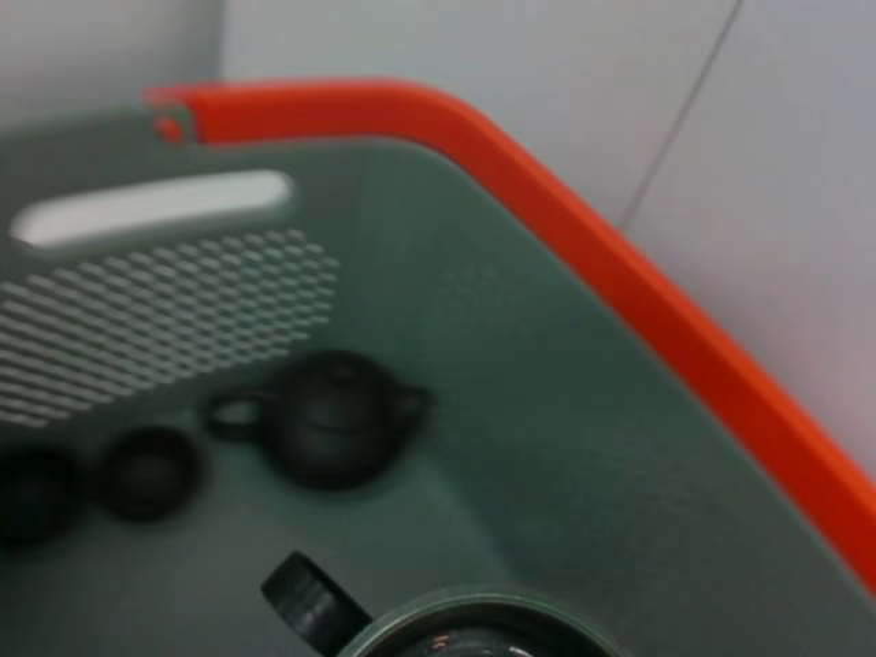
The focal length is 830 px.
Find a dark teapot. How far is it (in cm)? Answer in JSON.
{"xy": [336, 418], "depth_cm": 40.7}
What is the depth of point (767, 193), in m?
0.322
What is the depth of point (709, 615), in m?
0.326
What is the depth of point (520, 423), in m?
0.388
